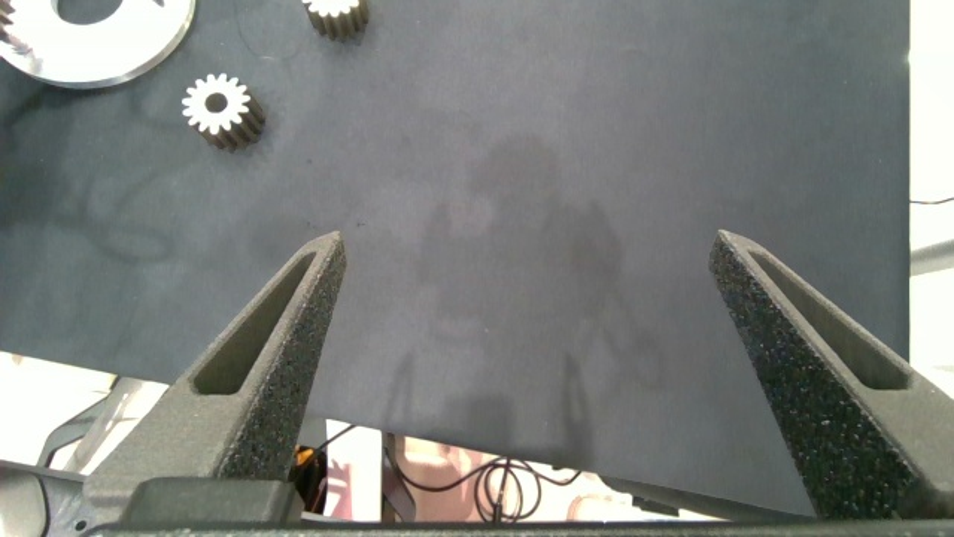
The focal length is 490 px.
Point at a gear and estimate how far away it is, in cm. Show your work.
Position in the image: (224, 112)
Opposite edges: (202, 135), (246, 90)
Size in pixels = sqrt((246 - 202)**2 + (135 - 90)**2) = 63 px
True size ~ 3.9 cm
Distance = focal length * true size / size in pixels = 490 * 3.9 / 63 = 30.3 cm
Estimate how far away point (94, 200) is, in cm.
31.4
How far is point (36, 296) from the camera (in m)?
0.299
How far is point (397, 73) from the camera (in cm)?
34.4
